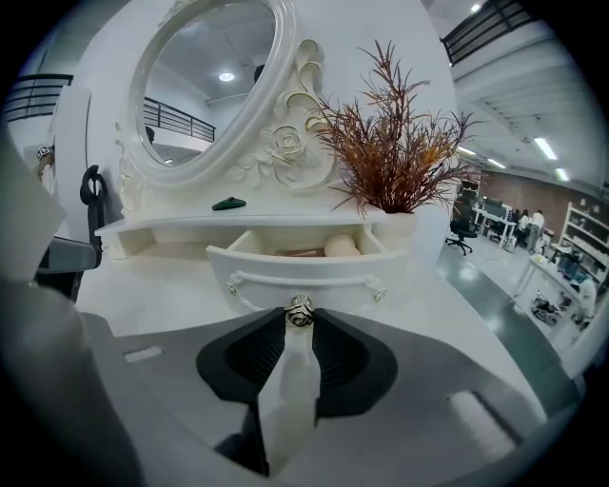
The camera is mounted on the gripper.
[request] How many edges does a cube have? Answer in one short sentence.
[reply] A cube has twelve edges.
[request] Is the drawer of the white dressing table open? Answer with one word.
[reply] Yes
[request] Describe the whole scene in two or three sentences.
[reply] A wide-angle view shows a white dressing table with a carved mirror, a small dark green object on its shelf, and a reddish-brown plant in a pale pot. A gripper with black and white parts reaches toward the knob of a partly open drawer. Behind it on the right is a large, bright workspace with desks, shelves and people.
[request] Give the depth of the dried reddish plant at x=395, y=163 relative to the camera.
[reply] Around 156 millimetres.
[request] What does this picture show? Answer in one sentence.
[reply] A robot gripper is at the knob of a partly open drawer on a white dressing table with an ornate mirror and a reddish-brown plant.
